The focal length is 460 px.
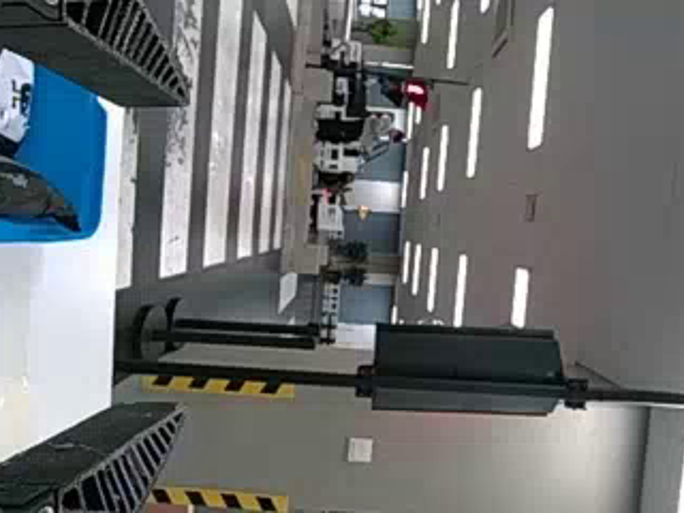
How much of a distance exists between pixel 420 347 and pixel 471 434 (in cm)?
93.3

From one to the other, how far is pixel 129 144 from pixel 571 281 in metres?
2.990

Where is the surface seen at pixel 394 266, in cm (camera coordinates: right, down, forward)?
(143.4, 25.8, 1253.1)

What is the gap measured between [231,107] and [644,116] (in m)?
2.837

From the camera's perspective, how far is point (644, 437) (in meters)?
2.322

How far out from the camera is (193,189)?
9.736 feet

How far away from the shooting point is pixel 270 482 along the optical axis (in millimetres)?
2422

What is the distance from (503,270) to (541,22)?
241.1 cm

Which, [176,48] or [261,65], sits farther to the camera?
[261,65]

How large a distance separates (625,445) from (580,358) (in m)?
0.862

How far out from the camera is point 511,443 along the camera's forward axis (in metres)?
2.352

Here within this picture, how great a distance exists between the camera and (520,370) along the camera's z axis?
1685 millimetres

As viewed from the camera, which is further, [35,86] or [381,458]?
[381,458]

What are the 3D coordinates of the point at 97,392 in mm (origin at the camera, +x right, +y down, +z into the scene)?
(-292, 162, 565)

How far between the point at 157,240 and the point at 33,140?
2.198 meters

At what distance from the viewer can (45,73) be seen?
0.396 metres

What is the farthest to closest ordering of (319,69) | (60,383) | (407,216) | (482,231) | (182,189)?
(407,216) > (319,69) > (482,231) > (182,189) > (60,383)

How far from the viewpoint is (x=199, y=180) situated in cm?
304.2

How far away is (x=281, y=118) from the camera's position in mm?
5685

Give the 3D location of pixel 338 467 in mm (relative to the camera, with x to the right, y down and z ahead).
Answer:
(-14, 1093, 2401)

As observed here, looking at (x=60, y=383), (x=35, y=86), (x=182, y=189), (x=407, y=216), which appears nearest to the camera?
(x=35, y=86)

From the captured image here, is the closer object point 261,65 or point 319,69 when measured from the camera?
point 261,65

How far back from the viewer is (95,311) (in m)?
0.549
